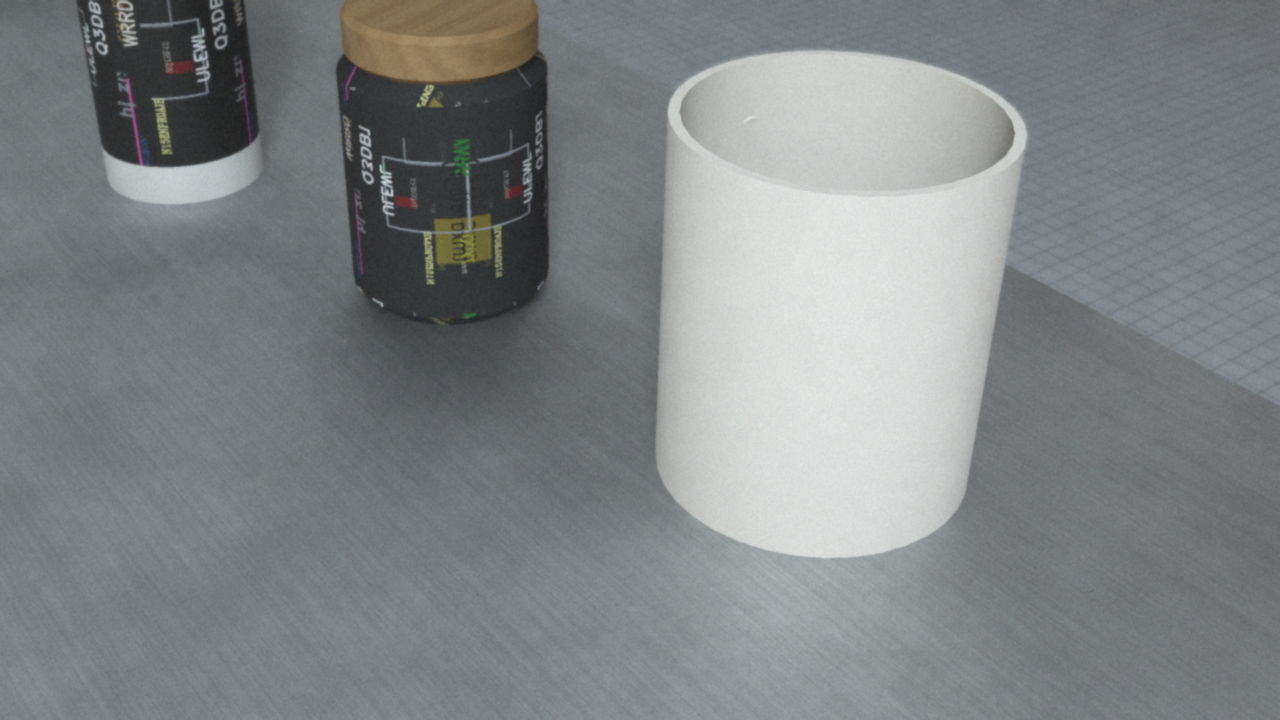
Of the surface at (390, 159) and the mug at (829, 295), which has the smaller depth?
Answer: That's the mug at (829, 295).
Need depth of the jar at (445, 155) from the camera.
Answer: Maybe 46.7 centimeters.
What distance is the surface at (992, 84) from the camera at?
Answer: 235.4 centimeters from the camera.
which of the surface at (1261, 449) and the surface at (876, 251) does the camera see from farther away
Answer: It's the surface at (1261, 449).
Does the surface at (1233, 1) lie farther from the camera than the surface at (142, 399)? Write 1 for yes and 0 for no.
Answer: 1
